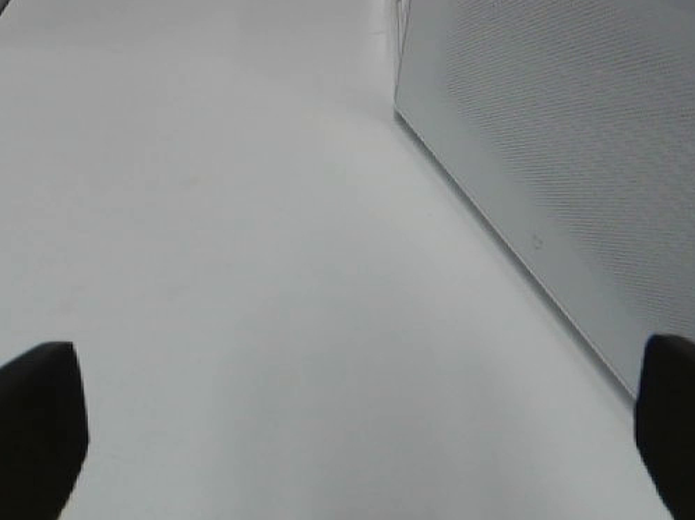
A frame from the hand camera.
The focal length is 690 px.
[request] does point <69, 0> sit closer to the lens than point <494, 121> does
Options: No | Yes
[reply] No
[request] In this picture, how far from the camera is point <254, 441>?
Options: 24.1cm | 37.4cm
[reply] 37.4cm
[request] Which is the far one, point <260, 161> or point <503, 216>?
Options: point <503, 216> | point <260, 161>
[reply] point <260, 161>
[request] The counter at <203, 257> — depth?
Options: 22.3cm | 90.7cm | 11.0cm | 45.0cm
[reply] 45.0cm
